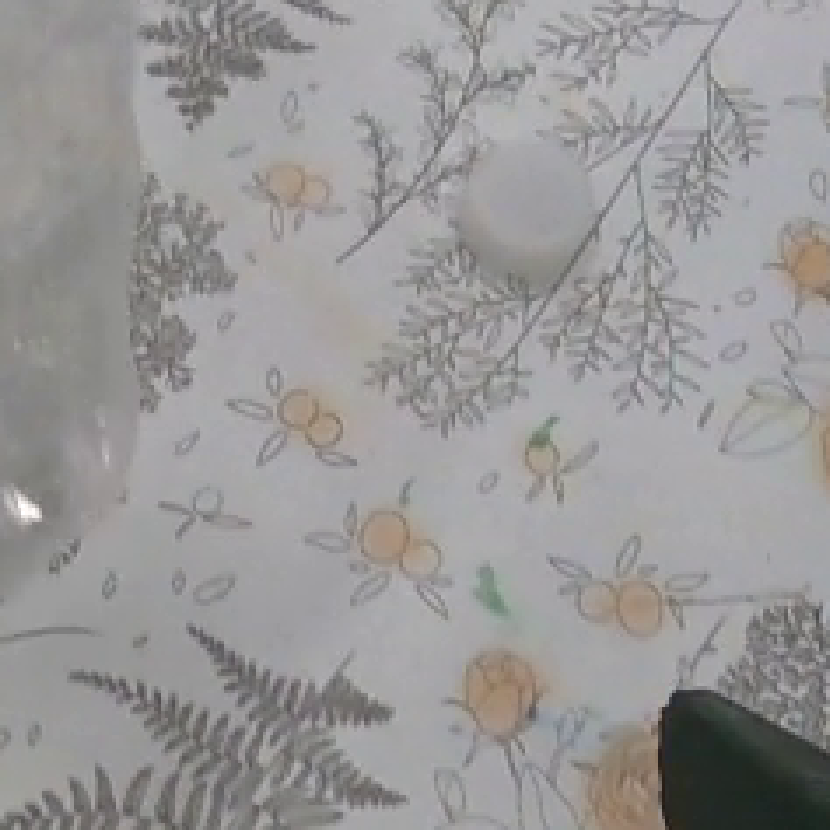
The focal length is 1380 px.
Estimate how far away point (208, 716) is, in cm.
30.4
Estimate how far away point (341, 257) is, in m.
0.337
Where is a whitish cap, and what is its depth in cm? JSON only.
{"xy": [523, 211], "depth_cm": 32.9}
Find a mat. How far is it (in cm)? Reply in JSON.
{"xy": [253, 751], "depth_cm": 30.2}
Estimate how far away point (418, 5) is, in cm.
35.9
